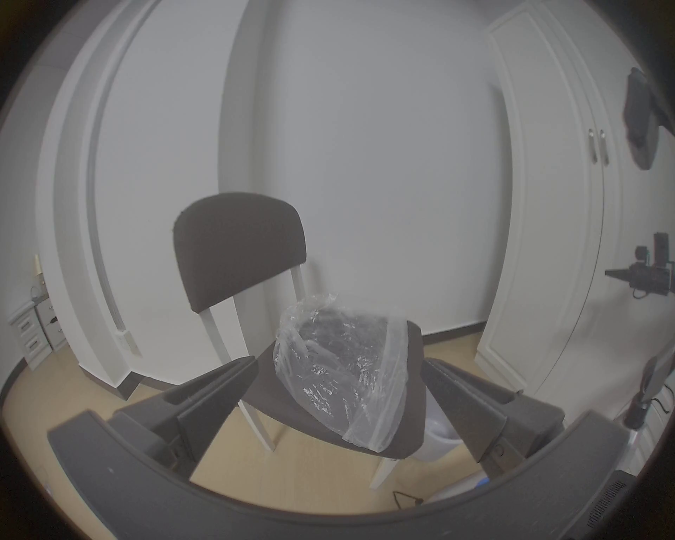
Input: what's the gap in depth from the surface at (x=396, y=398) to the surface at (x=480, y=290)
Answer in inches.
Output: 26.3
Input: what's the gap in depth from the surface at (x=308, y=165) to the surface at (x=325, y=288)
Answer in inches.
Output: 6.4
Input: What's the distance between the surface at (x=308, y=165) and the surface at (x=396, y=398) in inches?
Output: 29.5
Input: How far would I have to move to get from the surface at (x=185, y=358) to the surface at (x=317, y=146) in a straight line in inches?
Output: 38.4
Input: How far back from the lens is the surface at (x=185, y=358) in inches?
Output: 21.0
